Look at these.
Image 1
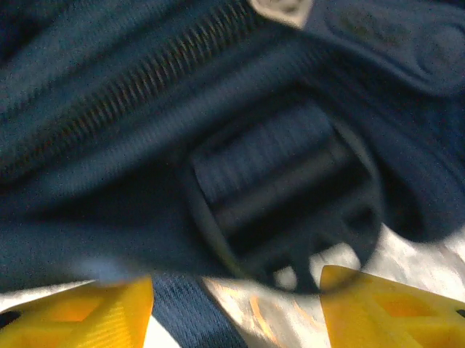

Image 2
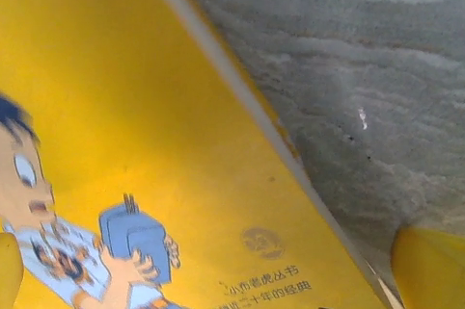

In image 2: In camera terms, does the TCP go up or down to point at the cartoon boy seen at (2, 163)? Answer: up
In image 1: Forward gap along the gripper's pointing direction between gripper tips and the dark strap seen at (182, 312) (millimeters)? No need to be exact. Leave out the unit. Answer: 10
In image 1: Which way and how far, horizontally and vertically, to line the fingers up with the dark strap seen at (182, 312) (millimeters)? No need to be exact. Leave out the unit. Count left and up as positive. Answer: 22, -27
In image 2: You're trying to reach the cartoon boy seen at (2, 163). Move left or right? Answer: left
